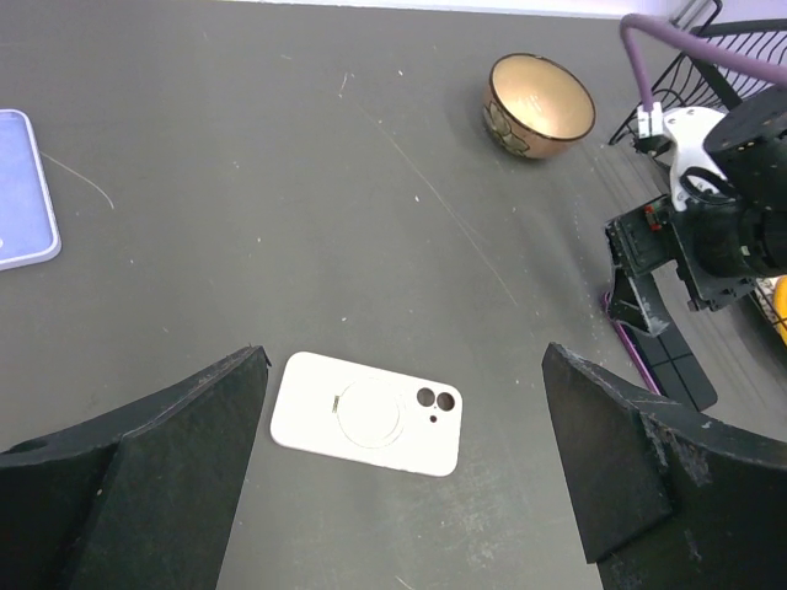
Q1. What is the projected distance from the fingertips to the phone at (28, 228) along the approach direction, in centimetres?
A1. 20.4

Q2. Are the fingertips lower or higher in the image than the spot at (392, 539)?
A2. higher

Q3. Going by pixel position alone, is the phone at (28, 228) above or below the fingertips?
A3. above

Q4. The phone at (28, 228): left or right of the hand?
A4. left

